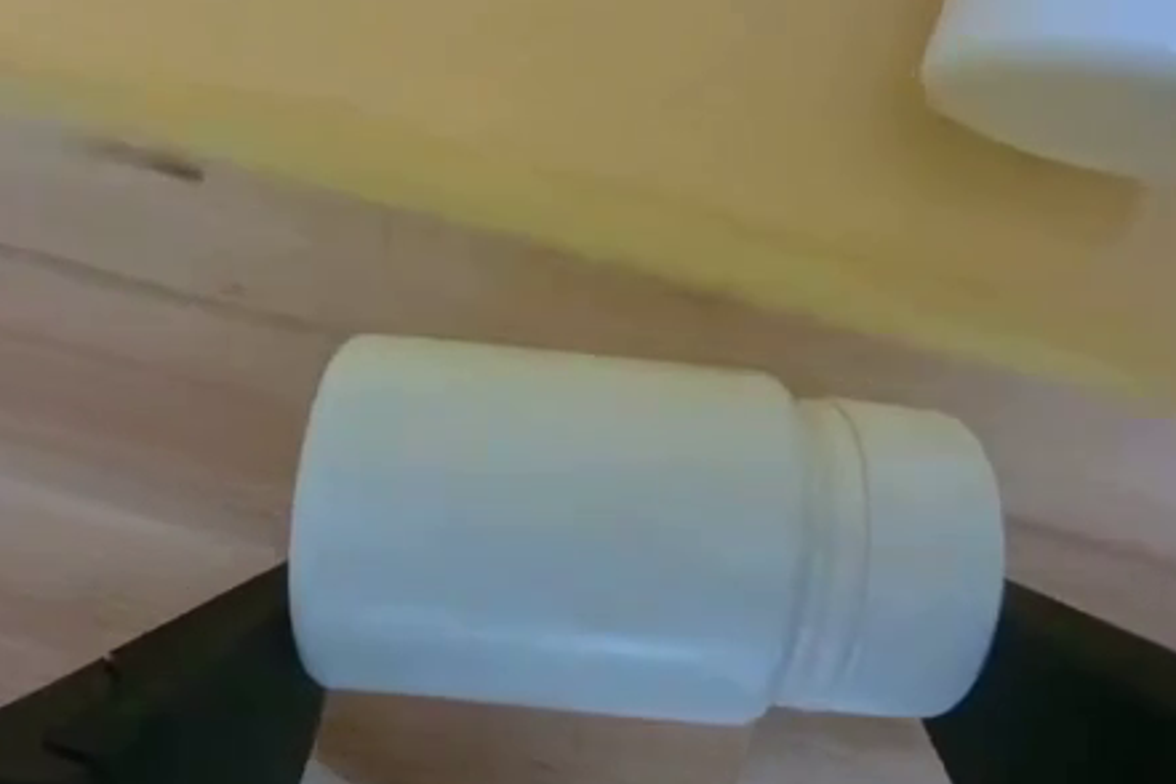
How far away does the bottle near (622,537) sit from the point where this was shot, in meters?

0.082 meters.

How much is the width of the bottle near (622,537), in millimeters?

37 millimeters.

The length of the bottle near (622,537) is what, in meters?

0.069 meters.

